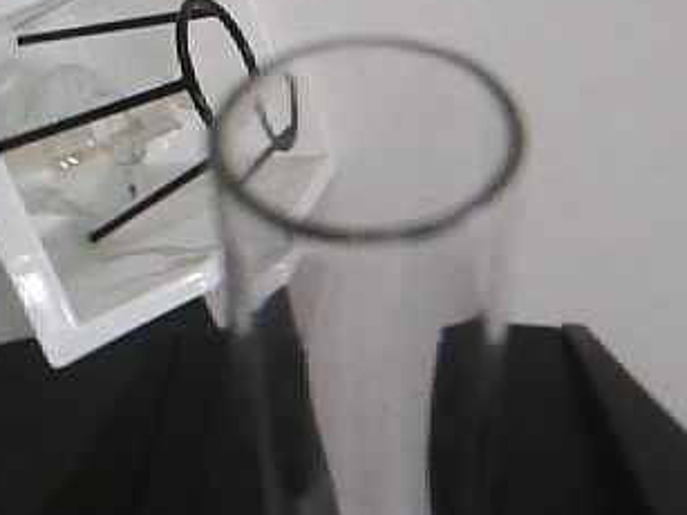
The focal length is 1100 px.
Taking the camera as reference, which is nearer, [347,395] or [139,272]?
[347,395]

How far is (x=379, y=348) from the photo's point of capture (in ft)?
0.333

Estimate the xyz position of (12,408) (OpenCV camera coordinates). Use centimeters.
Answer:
(-16.1, 7.2, 56.2)

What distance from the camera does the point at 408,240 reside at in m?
0.096

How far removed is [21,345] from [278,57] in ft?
0.683

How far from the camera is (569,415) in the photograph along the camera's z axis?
0.332 ft

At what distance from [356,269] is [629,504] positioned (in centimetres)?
2.9

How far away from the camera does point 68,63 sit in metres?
0.554

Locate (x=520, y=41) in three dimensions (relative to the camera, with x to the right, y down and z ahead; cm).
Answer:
(9.9, -12.0, 60.8)

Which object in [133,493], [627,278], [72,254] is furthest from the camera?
[627,278]

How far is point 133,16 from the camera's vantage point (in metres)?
0.610

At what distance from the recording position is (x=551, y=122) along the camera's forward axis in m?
0.621

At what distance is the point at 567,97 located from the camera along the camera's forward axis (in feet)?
2.016

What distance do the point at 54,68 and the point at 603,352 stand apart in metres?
0.490

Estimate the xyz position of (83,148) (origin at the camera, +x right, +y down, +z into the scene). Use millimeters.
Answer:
(-124, -52, 531)

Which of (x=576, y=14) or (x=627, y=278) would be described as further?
(x=627, y=278)

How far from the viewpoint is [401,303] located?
0.099 m

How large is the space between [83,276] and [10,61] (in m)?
0.117

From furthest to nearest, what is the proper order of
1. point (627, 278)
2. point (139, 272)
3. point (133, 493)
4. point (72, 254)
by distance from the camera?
1. point (627, 278)
2. point (72, 254)
3. point (139, 272)
4. point (133, 493)

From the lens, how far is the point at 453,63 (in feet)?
2.025

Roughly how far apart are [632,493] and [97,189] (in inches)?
20.14

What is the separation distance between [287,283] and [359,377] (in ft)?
0.036

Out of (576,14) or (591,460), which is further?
(576,14)
